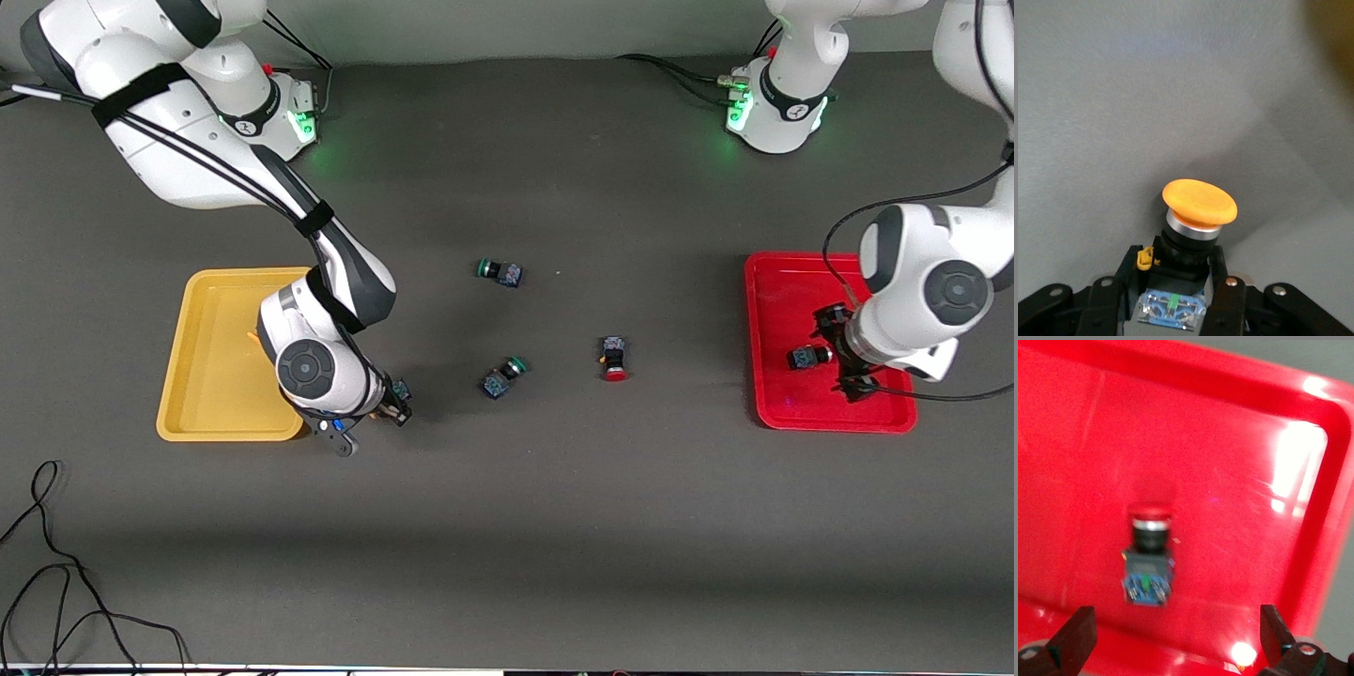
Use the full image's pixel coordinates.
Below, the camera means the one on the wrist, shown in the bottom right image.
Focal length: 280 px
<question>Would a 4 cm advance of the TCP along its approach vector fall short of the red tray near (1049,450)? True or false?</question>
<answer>true</answer>
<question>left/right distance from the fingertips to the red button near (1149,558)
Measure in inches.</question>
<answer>I'd say 1.0 in to the left.</answer>
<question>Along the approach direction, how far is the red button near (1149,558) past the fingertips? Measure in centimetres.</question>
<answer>About 4.7 cm, forward only.</answer>
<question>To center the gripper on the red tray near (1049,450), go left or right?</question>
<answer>The red tray near (1049,450)? left.</answer>
